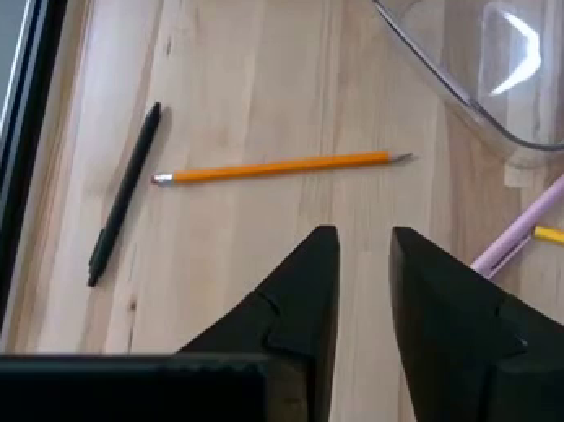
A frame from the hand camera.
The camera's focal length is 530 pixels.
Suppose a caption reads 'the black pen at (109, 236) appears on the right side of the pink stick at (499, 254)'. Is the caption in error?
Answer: Yes
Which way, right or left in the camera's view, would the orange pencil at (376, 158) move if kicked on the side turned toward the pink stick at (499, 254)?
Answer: Left
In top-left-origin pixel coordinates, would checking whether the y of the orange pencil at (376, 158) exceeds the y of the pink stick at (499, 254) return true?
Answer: No
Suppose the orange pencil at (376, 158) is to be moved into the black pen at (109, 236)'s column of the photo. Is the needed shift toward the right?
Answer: No
